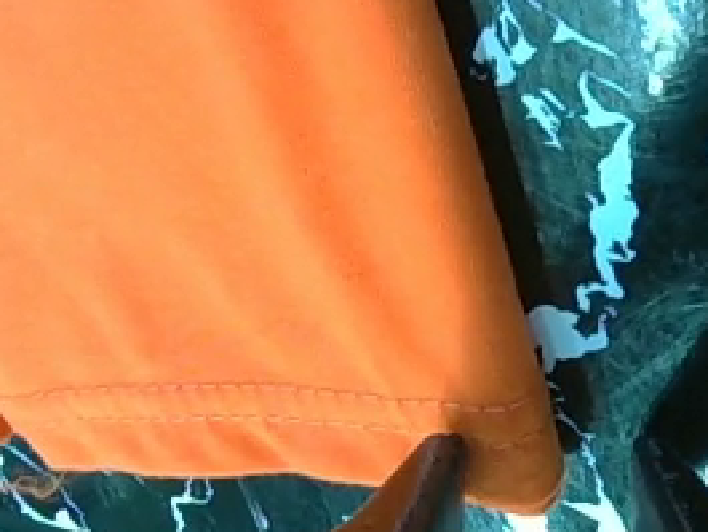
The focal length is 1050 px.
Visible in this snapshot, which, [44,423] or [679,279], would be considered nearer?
[679,279]

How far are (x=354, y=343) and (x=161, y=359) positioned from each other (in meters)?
0.039

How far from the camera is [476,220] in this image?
5.14 inches

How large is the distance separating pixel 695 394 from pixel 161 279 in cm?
8.1

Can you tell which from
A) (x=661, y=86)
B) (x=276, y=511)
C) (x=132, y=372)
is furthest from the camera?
(x=276, y=511)

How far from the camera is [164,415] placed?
0.179 metres

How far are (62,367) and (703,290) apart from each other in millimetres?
111

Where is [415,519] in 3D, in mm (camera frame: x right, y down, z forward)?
(7, 27, 111)

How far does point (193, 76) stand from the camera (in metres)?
0.140

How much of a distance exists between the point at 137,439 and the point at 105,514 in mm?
72

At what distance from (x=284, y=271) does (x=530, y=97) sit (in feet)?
0.149

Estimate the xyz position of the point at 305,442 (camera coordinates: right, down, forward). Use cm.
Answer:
(-0.7, 2.7, 16.5)

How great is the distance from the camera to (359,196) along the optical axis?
0.135 metres

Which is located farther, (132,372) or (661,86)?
(132,372)

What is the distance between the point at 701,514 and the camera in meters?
0.106

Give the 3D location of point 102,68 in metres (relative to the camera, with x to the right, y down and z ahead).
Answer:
(-0.033, -0.026, 0.150)

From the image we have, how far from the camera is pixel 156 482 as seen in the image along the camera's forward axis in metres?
0.226

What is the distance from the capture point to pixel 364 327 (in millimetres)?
147

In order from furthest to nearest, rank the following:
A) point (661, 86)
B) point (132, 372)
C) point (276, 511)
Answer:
point (276, 511)
point (132, 372)
point (661, 86)

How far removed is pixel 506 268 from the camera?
0.135 meters

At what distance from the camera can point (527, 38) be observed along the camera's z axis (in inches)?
4.65

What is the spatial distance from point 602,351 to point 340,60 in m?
0.051
